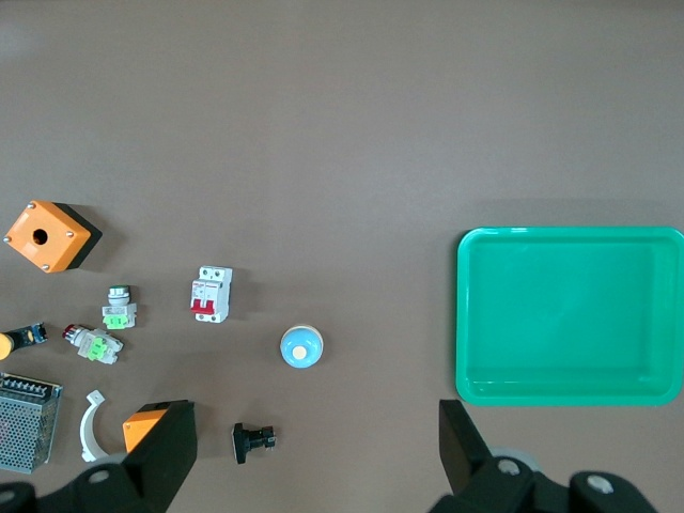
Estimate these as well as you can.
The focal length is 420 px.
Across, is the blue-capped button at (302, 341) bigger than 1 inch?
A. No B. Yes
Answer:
B.
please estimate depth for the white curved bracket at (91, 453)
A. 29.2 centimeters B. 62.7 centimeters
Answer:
B.
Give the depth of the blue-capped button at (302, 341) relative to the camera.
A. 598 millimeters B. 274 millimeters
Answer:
A.
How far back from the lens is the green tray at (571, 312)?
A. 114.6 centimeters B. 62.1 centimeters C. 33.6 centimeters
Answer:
B.
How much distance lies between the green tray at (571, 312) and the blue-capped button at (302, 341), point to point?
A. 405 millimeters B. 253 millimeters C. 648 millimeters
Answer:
A.
